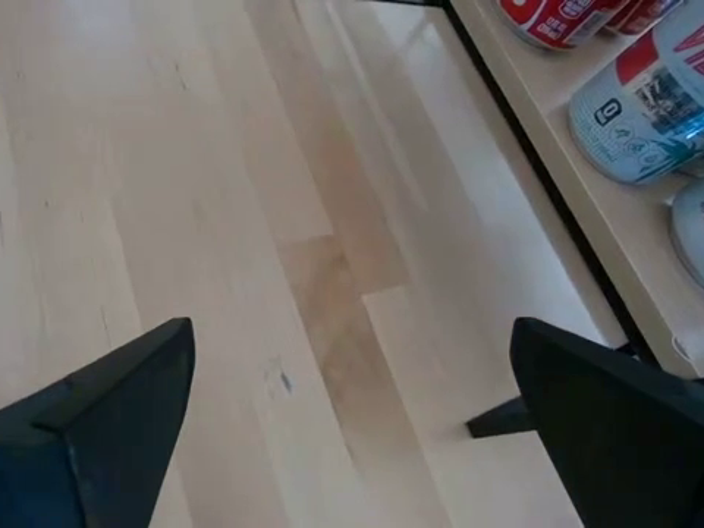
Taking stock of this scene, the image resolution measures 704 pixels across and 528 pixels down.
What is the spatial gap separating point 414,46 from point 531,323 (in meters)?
0.431

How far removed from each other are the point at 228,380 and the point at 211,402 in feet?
0.048

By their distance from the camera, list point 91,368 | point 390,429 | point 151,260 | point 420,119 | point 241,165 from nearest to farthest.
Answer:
point 91,368 < point 151,260 < point 390,429 < point 241,165 < point 420,119

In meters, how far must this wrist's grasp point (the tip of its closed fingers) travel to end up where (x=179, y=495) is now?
0.173

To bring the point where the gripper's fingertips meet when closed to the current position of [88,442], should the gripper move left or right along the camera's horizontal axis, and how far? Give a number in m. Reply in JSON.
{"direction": "left", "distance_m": 0.035}

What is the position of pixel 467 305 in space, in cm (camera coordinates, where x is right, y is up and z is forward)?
(8.4, -3.1, 36.1)

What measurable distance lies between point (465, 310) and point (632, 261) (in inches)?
5.92

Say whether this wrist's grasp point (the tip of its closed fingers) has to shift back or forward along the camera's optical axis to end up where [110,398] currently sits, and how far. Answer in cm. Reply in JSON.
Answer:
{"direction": "back", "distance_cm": 4.4}

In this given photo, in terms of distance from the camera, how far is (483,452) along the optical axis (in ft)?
1.034

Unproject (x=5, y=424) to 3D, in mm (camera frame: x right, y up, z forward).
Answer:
(-44, -21, 56)

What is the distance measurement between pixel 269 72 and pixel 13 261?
23.4 centimetres

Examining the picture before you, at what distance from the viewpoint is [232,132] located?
1.086ft

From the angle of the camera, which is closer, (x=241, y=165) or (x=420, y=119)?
(x=241, y=165)

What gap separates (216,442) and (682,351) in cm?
21.8

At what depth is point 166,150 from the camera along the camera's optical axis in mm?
301

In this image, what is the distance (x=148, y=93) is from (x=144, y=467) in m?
0.300

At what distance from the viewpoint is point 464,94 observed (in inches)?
18.63

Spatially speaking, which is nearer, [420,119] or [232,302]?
[232,302]

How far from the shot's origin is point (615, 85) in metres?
0.218

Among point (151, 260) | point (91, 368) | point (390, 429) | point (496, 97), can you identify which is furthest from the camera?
point (496, 97)

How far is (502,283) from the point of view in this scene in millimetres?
387

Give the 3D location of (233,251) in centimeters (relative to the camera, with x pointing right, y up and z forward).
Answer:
(-7.5, 0.8, 29.3)

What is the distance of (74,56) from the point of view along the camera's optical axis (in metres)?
0.299

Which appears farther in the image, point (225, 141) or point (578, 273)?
point (578, 273)

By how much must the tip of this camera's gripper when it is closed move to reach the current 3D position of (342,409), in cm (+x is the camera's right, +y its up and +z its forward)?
(-0.6, -6.9, 17.3)

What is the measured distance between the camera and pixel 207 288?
0.275 m

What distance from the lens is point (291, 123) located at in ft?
1.177
